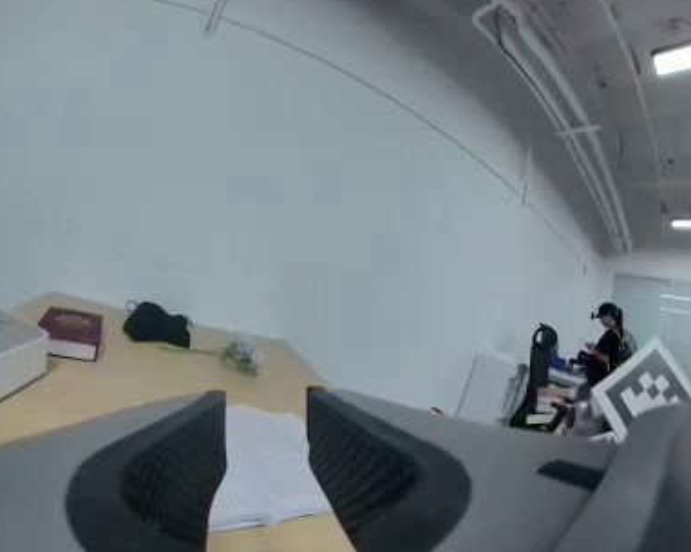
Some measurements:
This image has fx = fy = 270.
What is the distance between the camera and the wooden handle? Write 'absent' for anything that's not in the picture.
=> absent
